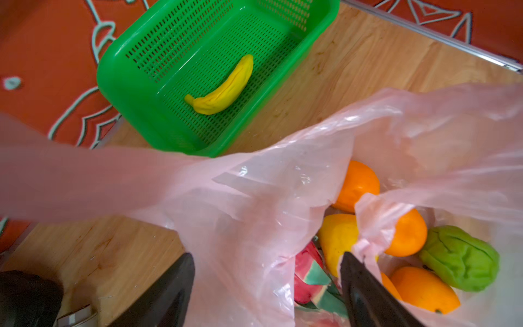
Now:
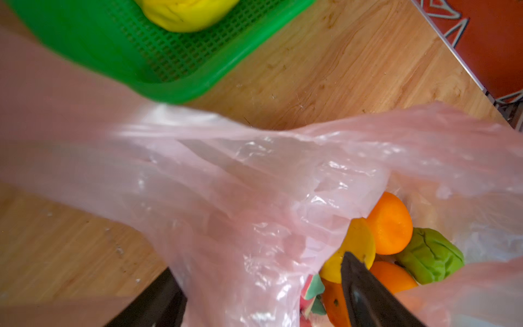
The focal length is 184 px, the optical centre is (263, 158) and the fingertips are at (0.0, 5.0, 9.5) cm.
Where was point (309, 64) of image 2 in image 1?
[306, 106]
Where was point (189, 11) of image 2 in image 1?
[217, 101]
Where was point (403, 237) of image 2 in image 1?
[415, 236]
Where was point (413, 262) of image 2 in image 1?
[429, 260]
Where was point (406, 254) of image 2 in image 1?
[422, 253]
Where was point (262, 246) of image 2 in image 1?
[257, 240]
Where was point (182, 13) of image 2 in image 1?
[213, 104]
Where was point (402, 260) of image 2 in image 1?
[423, 261]
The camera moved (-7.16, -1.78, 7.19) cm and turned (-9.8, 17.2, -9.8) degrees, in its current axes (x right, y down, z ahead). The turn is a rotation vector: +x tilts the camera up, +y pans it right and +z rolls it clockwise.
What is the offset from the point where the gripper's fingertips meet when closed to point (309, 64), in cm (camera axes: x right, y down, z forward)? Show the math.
In image 1: (306, 106)
Lens distortion: small
Without the rotation = (306, 106) rotated by (9.8, -17.2, 9.8) degrees = (262, 76)
Parallax in x = 262 - 309 = -47 px
Pixels from centre = 262 - 263 = -1 px
Depth = (focal length * move right - pixels from centre * move ahead) / parallax = (184 * (-7.16) - (-1) * 7.19) / (-47) = (-1317.44 - (-7.19)) / (-47) = -1310.25 / (-47) = 27.9 cm
Right of the camera: about 7.0 cm
Down from the camera: about -13.4 cm
From the fingertips = (right, down, depth) - fingertips = (7.0, -13.4, 27.9) - (0.0, 5.0, 9.5) = (7.0, -18.4, 18.4) cm
Between the fingers? no
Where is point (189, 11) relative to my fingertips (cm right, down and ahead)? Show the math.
In image 1: (217, 101)
Lens distortion: small
Without the rotation = (217, 101) rotated by (9.8, -17.2, 9.8) degrees = (161, 39)
Parallax in x = 161 - 189 = -28 px
Pixels from centre = 161 - 263 = -102 px
Depth = (focal length * move right - pixels from centre * move ahead) / parallax = (184 * (-7.16) - (-102) * 7.19) / (-28) = (-1317.44 - (-733.38)) / (-28) = -584.06 / (-28) = 20.9 cm
Right of the camera: about -8.5 cm
Down from the camera: about -15.8 cm
From the fingertips = (right, down, depth) - fingertips = (-8.5, -15.8, 20.9) - (0.0, 5.0, 9.5) = (-8.5, -20.8, 11.4) cm
Between the fingers? no
